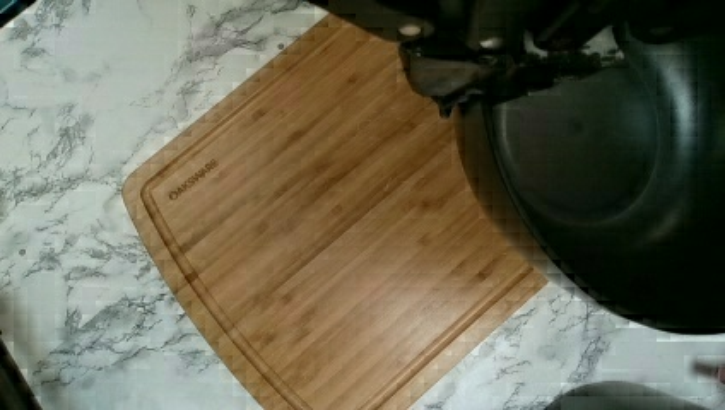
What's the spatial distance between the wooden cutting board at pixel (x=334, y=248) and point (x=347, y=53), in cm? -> 17.2cm
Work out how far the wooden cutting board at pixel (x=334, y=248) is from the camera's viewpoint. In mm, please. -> 434mm
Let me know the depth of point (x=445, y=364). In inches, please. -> 16.3in
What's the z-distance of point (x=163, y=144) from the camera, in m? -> 0.468m
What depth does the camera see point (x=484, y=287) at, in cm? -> 42.1cm
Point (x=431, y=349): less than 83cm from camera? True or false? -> true
